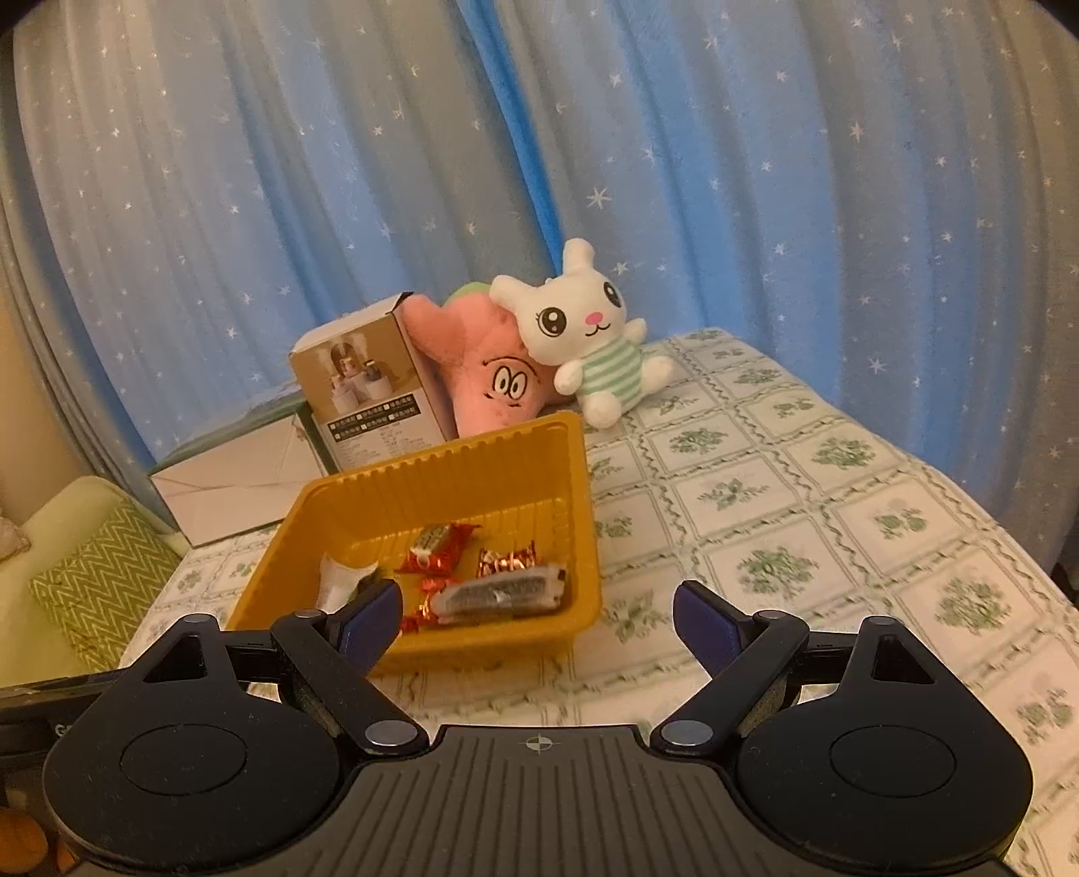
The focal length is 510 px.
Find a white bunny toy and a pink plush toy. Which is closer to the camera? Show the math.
White bunny toy: at (571, 321), depth ~ 48.0 cm
Pink plush toy: at (496, 385), depth ~ 53.1 cm
Compare the depths: 48.0 < 53.1
Answer: white bunny toy
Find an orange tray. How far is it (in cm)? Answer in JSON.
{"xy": [518, 482], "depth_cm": 43.0}
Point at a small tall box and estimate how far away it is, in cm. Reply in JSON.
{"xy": [380, 403], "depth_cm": 53.3}
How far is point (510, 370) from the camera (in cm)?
53.3
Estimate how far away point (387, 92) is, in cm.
58.5
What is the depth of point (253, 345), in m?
0.853
